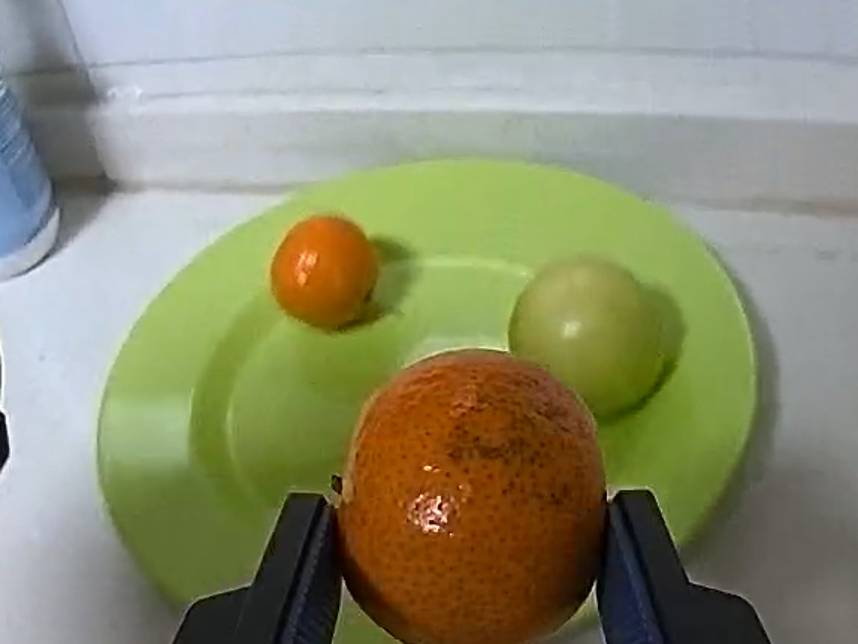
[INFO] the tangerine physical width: 39mm
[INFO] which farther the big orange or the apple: The apple
